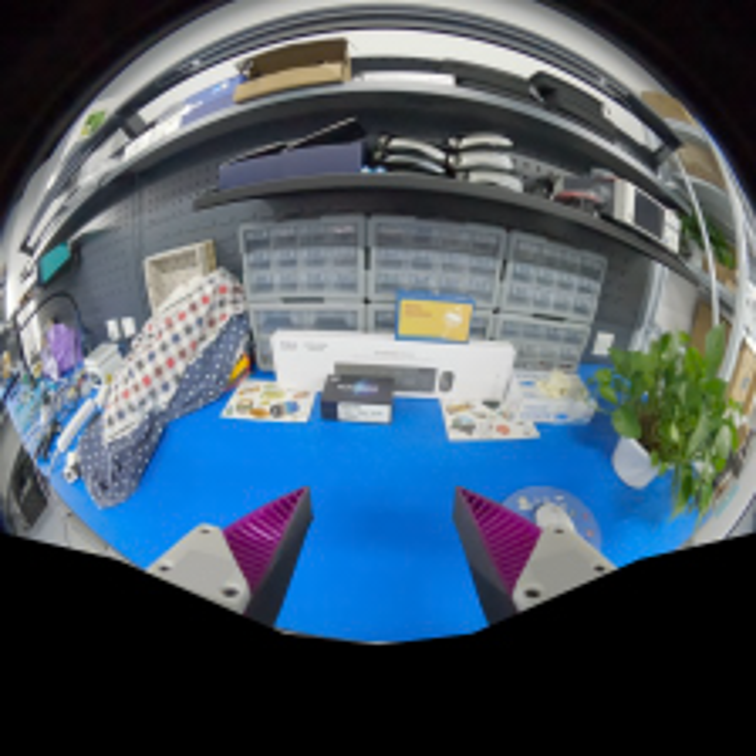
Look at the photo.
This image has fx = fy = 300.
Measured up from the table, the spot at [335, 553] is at 0 cm.
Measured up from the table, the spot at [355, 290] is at 22 cm.
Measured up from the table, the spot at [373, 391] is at 5 cm.
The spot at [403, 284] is 24 cm above the table.
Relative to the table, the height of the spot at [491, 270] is 29 cm.
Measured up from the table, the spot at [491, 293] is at 24 cm.
